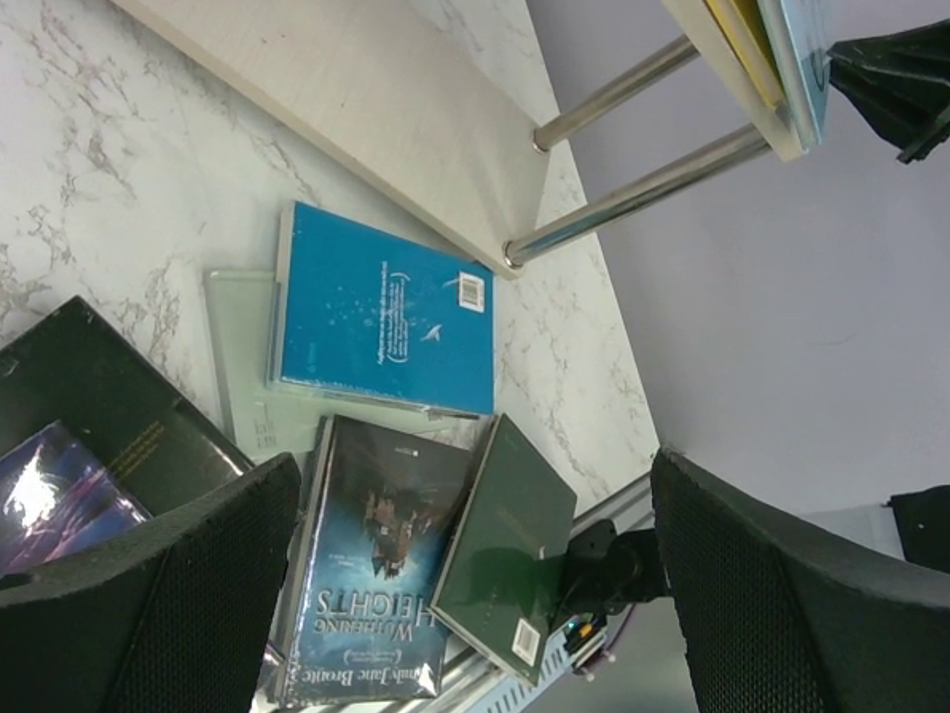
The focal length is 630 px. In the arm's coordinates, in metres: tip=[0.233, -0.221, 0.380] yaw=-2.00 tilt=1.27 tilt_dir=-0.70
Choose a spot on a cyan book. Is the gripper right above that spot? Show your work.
Cyan book: pixel (381, 318)
Spot straight below the gripper: (118, 532)
Offset right in the picture ≈ 0.167 m
Offset up in the picture ≈ 0.183 m
Picture right, in the arm's axes = (cos(yaw), sin(yaw)) = (cos(-2.00), sin(-2.00)) = (-0.416, -0.909)
Picture up, in the arm's axes = (-sin(yaw), cos(yaw)) = (0.909, -0.416)
Move = offset right × picture right + offset up × picture up = 0.167 × (-0.416, -0.909) + 0.183 × (0.909, -0.416) = (0.097, -0.228) m
Goal = tip + move = (0.233, -0.221) + (0.097, -0.228) = (0.330, -0.449) m
Length of the move = √(0.097² + (-0.228)²) = 0.248 m
Lined up (within 0.02 m)? 0.248 ≥ 0.02, so no
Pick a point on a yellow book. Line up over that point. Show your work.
Yellow book: pixel (749, 40)
Spot straight below the gripper: (118, 532)
Offset right in the picture ≈ 0.217 m
Offset up in the picture ≈ 0.272 m
Picture right, in the arm's axes = (cos(yaw), sin(yaw)) = (cos(-2.00), sin(-2.00)) = (-0.416, -0.909)
Picture up, in the arm's axes = (-sin(yaw), cos(yaw)) = (0.909, -0.416)
Move = offset right × picture right + offset up × picture up = 0.217 × (-0.416, -0.909) + 0.272 × (0.909, -0.416) = (0.157, -0.310) m
Goal = tip + move = (0.233, -0.221) + (0.157, -0.310) = (0.390, -0.531) m
Length of the move = √(0.157² + (-0.310)²) = 0.347 m
Lined up before the move (within 0.02 m)? 0.347 ≥ 0.02, so no
